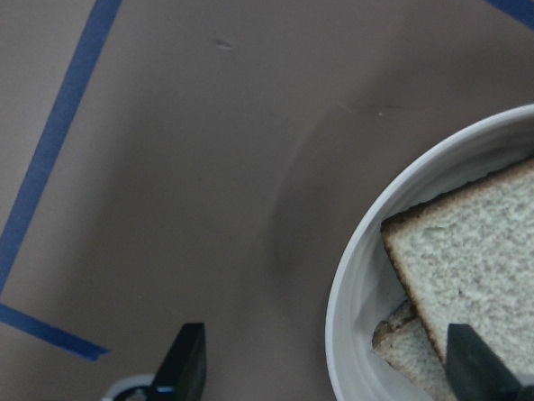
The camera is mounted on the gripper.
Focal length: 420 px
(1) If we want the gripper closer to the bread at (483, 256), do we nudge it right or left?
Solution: right
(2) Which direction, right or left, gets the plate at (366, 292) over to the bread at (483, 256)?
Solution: right
